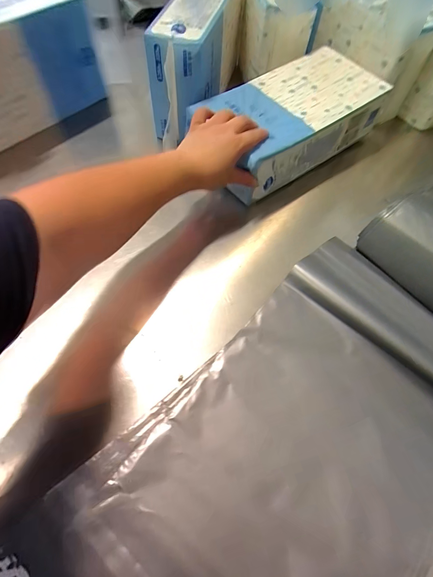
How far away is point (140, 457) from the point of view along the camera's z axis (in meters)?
0.309

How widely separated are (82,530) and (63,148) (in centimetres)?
57.9

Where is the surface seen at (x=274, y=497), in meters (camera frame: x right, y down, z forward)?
(0.057, 0.204, 0.300)

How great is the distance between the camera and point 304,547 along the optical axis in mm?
280

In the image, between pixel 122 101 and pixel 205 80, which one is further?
pixel 122 101

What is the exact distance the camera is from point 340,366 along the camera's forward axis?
0.360m

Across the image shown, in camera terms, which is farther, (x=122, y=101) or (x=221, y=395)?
(x=122, y=101)

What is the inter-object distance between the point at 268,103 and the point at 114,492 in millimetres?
566

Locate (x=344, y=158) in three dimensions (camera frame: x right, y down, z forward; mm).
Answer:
(248, -253, 596)

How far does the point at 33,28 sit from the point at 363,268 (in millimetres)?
609

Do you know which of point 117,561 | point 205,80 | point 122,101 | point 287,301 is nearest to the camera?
point 117,561

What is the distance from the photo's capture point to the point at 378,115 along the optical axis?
0.578 meters

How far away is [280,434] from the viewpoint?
328 mm

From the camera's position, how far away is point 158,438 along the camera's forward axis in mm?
319

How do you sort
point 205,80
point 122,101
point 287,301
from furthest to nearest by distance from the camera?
point 122,101 → point 205,80 → point 287,301

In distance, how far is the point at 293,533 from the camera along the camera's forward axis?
0.938 ft

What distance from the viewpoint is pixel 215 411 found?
0.334 metres

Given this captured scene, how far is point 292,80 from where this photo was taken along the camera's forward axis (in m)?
0.525

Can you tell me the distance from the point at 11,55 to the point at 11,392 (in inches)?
18.32

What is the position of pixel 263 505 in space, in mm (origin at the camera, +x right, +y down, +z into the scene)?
(45, 210, 297)

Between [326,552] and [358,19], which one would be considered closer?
[326,552]

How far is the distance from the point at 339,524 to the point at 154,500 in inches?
6.91

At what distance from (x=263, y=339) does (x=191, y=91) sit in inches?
16.87
